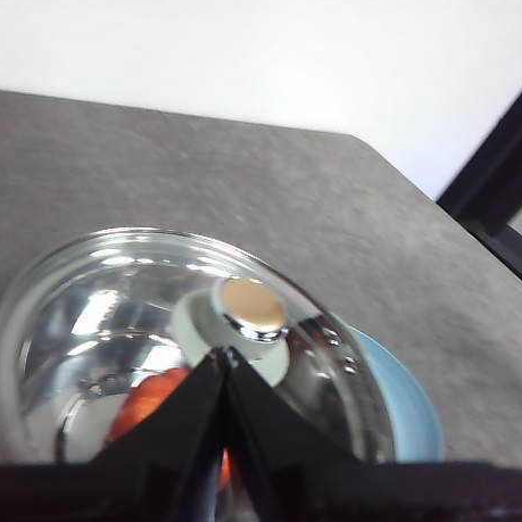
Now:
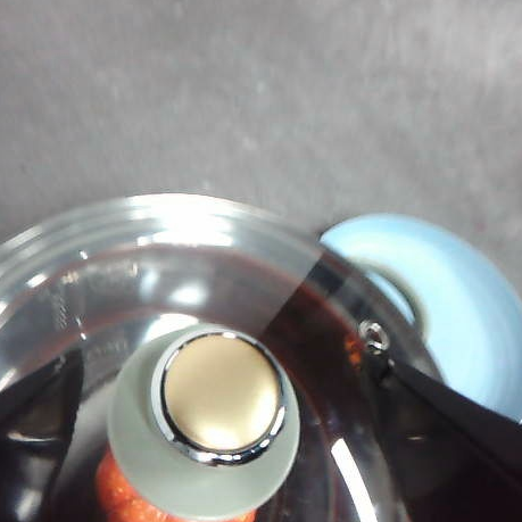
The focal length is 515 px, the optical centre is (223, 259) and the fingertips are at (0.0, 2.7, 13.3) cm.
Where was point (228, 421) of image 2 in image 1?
[256, 322]
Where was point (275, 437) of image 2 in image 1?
[282, 336]
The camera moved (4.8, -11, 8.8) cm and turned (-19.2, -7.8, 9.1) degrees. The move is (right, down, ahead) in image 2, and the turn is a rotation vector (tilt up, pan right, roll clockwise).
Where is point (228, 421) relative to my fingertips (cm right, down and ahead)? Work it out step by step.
Same point in image 1: (256, 322)
Lens distortion: small
With the camera's turn undone = (256, 322) rotated by (19.2, 7.8, -9.1) degrees = (325, 135)
Disparity in y = 135 - 421 = -286 px
Pixels from centre = 135 - 259 = -124 px
Depth = (focal length * move down - pixels from centre * move ahead) / disparity = (515 * (-11) - (-124) * 8.8) / (-286) = (-5665 - (-1091.2)) / (-286) = -4573.8 / (-286) = 16.0 cm
Right of the camera = (x - centre x) * depth / focal length = (228 - 223) * 16.0 / 515 = 0.2 cm
Down from the camera = (y - centre y) * depth / focal length = (421 - 259) * 16.0 / 515 = 5.0 cm
From the fingertips = (right, down, depth) - fingertips = (0.2, 5.0, 16.0) - (0.0, 2.7, 13.3) = (0.2, 2.3, 2.7) cm
Is that point where the fingertips would close? no
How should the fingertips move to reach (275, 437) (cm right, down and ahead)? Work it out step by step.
Same point in image 1: (282, 336)
Lens distortion: small
With the camera's turn undone = (282, 336) rotated by (19.2, 7.8, -9.1) degrees = (354, 145)
Disparity in y = 145 - 437 = -292 px
Pixels from centre = 145 - 259 = -114 px
Depth = (focal length * move down - pixels from centre * move ahead) / disparity = (515 * (-11) - (-114) * 8.8) / (-292) = (-5665 - (-1003.2)) / (-292) = -4661.8 / (-292) = 16.0 cm
Right of the camera = (x - centre x) * depth / focal length = (275 - 223) * 16.0 / 515 = 1.6 cm
Down from the camera = (y - centre y) * depth / focal length = (437 - 259) * 16.0 / 515 = 5.5 cm
From the fingertips = (right, down, depth) - fingertips = (1.6, 5.5, 16.0) - (0.0, 2.7, 13.3) = (1.6, 2.8, 2.7) cm
Is that point where the fingertips would close? no
